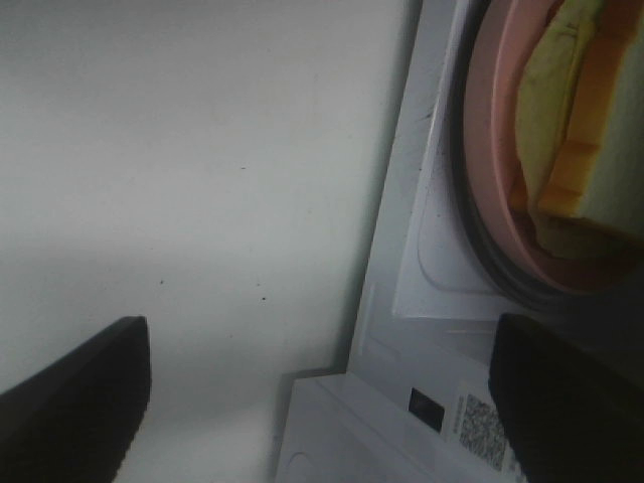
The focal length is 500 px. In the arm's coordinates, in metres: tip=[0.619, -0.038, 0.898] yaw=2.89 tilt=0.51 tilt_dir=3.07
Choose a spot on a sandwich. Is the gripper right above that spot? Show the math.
Sandwich: at (578, 150)
Going straight down, the gripper lands at: (167, 211)
Gap right in the image: about 0.192 m
Gap up in the image: about 0.029 m
Image right, in the arm's axes = (cos(yaw), sin(yaw)) = (cos(2.89), sin(2.89)) = (-0.969, 0.249)
Image up, in the arm's axes = (-sin(yaw), cos(yaw)) = (-0.249, -0.969)
Move = gap right * image right + gap up * image up = 0.192 * (-0.969, 0.249) + 0.029 * (-0.249, -0.969) = (-0.193, 0.020) m
Target = tip + move = (0.619, -0.038) + (-0.193, 0.020) = (0.426, -0.018) m
Length of the move = sqrt((-0.193)^2 + 0.020^2) = 0.194 m
Lined up (within 0.02 m)? 0.194 >= 0.02, so no
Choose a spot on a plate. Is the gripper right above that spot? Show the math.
Plate: at (493, 150)
Going straight down, the gripper lands at: (167, 211)
Gap right in the image: about 0.139 m
Gap up in the image: about 0.031 m
Image right, in the arm's axes = (cos(yaw), sin(yaw)) = (cos(2.89), sin(2.89)) = (-0.969, 0.249)
Image up, in the arm's axes = (-sin(yaw), cos(yaw)) = (-0.249, -0.969)
Move = gap right * image right + gap up * image up = 0.139 * (-0.969, 0.249) + 0.031 * (-0.249, -0.969) = (-0.142, 0.005) m
Target = tip + move = (0.619, -0.038) + (-0.142, 0.005) = (0.477, -0.033) m
Length of the move = sqrt((-0.142)^2 + 0.005^2) = 0.142 m
Lined up (within 0.02 m)? 0.142 >= 0.02, so no
